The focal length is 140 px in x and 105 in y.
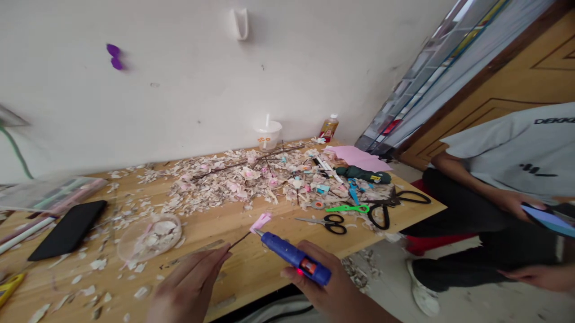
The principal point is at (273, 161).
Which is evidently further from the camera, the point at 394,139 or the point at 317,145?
the point at 394,139

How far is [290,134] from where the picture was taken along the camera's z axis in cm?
70.6

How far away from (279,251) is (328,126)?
25.46 inches

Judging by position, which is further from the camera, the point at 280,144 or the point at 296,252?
the point at 280,144

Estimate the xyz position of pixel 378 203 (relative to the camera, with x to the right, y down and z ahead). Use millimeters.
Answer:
(330, 175, 446)

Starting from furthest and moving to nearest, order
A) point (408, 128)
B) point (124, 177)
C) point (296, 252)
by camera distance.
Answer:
point (408, 128)
point (124, 177)
point (296, 252)

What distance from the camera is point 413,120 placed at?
1374 mm

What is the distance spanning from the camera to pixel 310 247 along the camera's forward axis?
0.707ft

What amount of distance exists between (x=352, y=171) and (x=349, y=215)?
199 mm

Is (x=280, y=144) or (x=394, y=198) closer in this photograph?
(x=394, y=198)

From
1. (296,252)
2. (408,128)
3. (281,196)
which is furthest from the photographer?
(408,128)

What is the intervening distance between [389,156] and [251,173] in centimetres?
200.7

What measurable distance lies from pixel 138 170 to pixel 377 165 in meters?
0.939

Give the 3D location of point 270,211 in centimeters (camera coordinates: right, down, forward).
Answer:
(-0.8, 19.5, 41.9)

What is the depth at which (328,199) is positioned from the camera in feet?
1.464

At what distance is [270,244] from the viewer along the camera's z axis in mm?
206

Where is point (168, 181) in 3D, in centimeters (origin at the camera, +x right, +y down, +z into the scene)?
(-36.8, 9.8, 50.6)

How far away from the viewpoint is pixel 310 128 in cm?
71.0

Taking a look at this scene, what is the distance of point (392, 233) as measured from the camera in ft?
1.237

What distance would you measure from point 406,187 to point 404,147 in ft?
4.880

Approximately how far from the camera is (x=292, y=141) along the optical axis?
2.400 ft

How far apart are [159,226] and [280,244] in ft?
1.137

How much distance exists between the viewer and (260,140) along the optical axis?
581 millimetres
